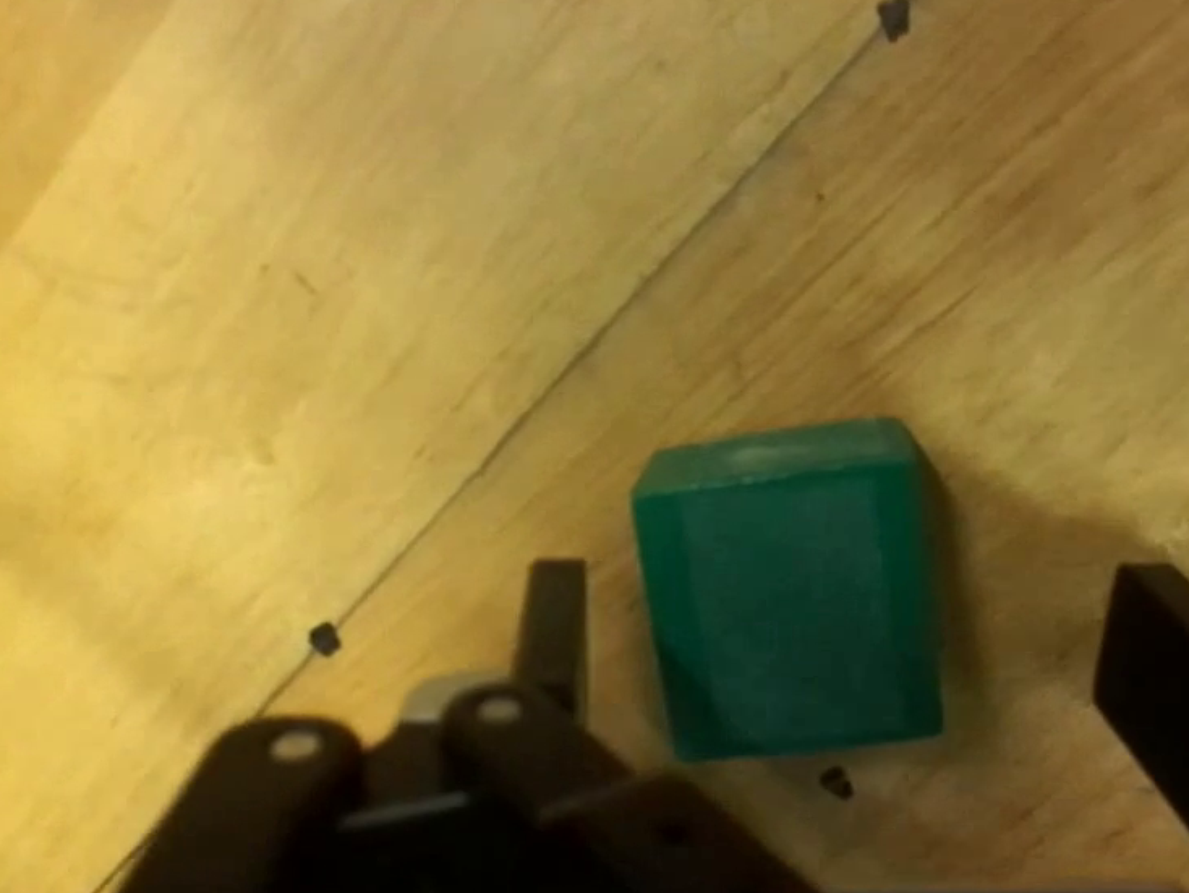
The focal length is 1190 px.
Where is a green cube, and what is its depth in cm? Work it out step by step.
Location: (797, 600)
Endpoints: (774, 429), (815, 752)
Size in the image = sqrt((815 - 774)^2 + (752 - 429)^2) = 326 px
True size: about 4.3 cm
Depth = focal length * true size / size in the image = 1190 * 4.3 / 326 = 15.7 cm
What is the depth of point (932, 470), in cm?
16.6
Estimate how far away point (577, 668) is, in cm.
13.1
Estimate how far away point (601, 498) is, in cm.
17.4
